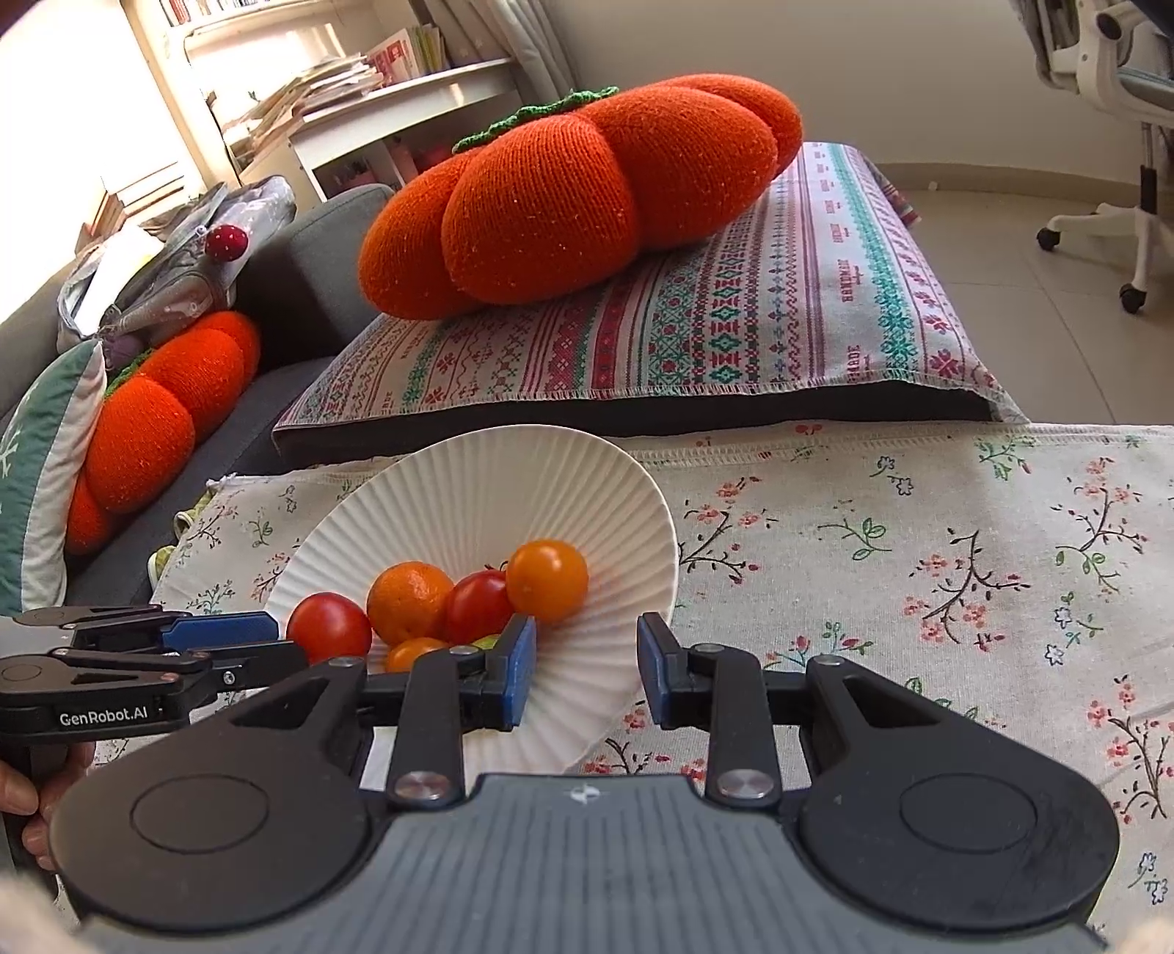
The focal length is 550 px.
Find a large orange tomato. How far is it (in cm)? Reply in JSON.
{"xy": [547, 580], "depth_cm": 20.6}
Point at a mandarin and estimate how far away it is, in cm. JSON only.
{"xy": [409, 602], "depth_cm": 22.9}
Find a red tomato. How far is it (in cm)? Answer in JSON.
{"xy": [329, 628], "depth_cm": 21.2}
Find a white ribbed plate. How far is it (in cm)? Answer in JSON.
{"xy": [478, 500], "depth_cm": 28.4}
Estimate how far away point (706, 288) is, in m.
0.295
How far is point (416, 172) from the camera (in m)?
1.510
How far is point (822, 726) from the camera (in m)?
0.073
